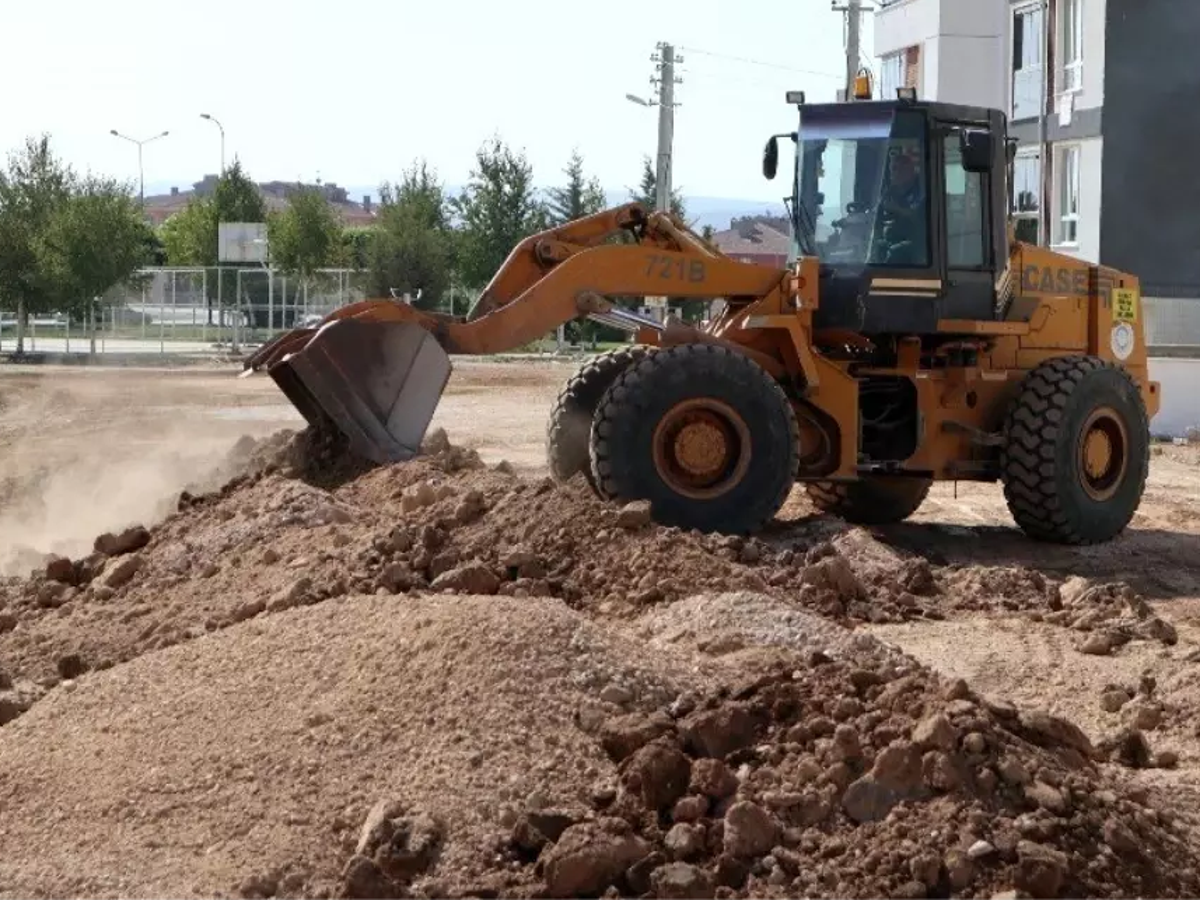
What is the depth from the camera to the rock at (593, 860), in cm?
688.3
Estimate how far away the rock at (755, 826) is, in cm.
696.1
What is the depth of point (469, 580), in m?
11.461
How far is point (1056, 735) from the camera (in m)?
7.996
